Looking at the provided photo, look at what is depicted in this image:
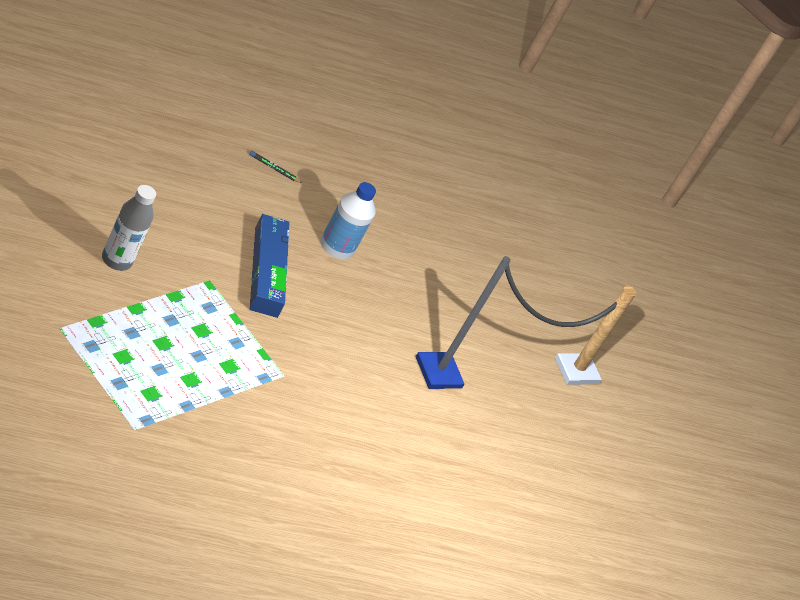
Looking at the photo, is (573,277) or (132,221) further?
(573,277)

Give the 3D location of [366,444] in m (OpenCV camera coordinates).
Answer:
(-0.052, 0.224, 3.783)

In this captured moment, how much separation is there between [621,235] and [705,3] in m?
0.811

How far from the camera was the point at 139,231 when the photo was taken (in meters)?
3.772

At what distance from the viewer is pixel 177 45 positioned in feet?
13.946

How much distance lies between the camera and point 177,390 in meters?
3.708

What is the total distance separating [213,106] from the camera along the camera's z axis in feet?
13.711

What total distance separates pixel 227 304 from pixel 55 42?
1.974 feet

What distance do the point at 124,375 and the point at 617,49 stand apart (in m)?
1.480

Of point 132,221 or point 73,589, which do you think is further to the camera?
point 132,221

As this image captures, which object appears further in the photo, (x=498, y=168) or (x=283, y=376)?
(x=498, y=168)

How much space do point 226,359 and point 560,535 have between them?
0.589 metres

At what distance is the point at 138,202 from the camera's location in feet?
12.290

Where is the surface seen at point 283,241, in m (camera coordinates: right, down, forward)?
(-0.189, -0.095, 3.965)

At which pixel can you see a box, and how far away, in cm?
(269, 266), 391.3 cm

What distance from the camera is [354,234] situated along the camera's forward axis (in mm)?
4003

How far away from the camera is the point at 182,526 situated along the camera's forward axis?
3.534 metres

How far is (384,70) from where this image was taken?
174.21 inches
